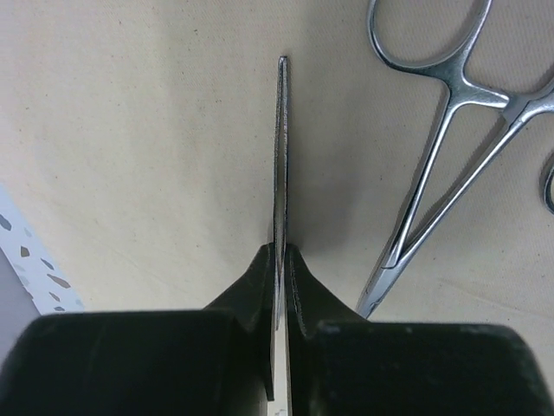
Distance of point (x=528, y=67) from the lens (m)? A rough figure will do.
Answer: 0.08
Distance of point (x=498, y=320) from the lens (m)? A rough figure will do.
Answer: 0.14
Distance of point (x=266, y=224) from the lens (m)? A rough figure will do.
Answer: 0.15
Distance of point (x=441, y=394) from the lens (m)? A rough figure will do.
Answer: 0.03
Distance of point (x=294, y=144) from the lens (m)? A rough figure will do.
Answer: 0.12
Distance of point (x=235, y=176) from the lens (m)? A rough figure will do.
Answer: 0.14
